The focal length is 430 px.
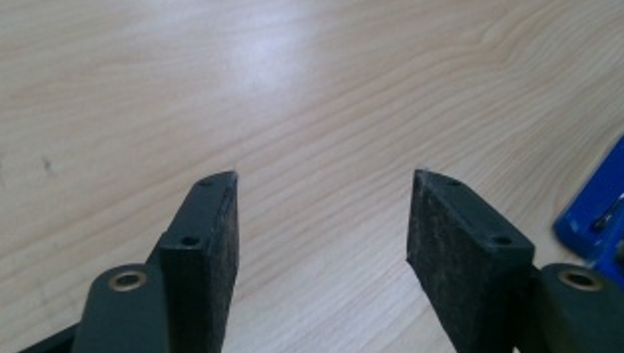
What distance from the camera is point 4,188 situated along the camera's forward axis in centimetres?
19.2

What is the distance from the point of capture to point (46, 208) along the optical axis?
0.188 m

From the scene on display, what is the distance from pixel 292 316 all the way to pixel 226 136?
0.344 ft

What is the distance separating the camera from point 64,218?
0.609 feet

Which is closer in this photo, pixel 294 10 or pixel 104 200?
pixel 104 200

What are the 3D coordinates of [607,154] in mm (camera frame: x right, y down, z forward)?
(164, -12, 253)

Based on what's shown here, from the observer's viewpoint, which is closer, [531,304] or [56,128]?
[531,304]

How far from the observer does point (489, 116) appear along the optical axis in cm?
26.5

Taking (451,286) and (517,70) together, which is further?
(517,70)

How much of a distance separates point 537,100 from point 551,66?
0.149 feet

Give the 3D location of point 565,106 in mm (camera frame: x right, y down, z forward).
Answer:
(156, -43, 280)

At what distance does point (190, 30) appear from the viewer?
0.294 metres

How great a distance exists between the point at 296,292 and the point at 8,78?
21.4 cm

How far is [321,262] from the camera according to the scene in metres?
0.187

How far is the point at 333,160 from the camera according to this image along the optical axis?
228 mm

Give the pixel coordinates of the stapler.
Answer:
[623, 212]

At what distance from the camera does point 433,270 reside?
94 millimetres
